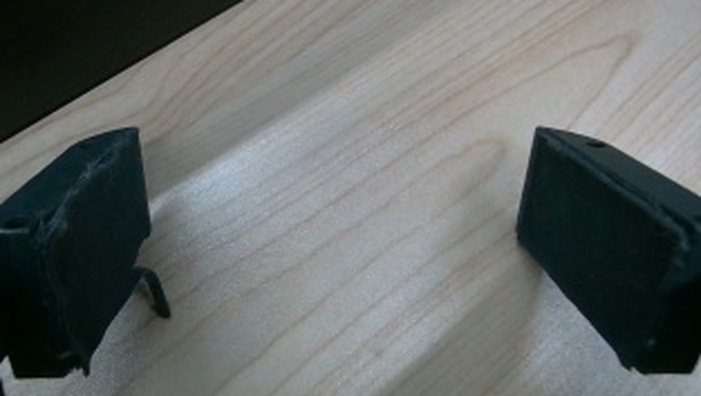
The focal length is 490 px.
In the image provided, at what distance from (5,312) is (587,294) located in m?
0.085

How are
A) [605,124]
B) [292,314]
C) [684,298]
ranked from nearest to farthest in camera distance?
[684,298] → [292,314] → [605,124]

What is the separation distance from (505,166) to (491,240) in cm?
1.8

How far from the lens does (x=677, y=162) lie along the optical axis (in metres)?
0.117

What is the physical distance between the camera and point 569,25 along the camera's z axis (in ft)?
0.425

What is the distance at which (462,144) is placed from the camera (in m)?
0.113

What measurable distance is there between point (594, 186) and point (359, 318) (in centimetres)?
4.7

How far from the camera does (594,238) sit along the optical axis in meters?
0.081

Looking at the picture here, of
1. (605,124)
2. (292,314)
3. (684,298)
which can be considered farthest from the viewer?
(605,124)

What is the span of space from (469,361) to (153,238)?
2.62 inches

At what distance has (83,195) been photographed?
6.6 cm

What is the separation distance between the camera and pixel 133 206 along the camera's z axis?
0.082 metres

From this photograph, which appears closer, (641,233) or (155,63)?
(641,233)

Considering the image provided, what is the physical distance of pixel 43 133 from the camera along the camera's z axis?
0.103m

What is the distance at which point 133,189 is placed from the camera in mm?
82

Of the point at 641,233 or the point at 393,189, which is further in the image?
the point at 393,189

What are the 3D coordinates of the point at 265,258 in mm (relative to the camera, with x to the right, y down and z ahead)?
(-18, 12, 99)

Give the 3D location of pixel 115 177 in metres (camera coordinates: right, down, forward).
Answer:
(-0.038, -0.003, 0.075)

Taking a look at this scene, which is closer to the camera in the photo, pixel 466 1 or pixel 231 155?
pixel 231 155

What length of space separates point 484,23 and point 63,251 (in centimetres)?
11.1

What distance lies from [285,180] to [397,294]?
0.033 meters

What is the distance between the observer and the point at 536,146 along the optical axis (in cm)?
9.0

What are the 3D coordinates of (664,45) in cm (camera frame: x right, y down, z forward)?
(8.0, -3.9, 13.0)
